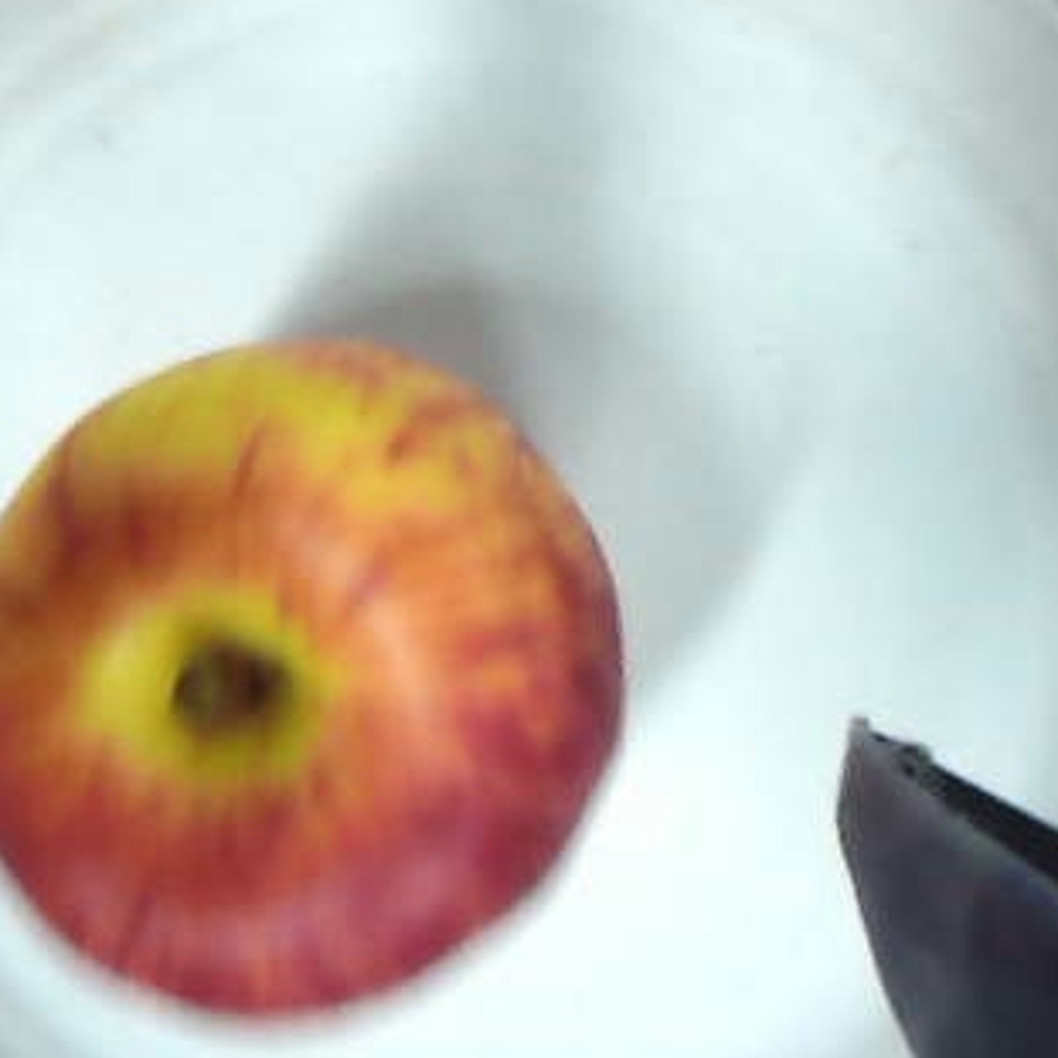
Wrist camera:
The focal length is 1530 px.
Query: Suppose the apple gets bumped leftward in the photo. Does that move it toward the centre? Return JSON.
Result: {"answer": "no"}
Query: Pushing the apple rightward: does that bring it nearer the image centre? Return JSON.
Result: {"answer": "yes"}
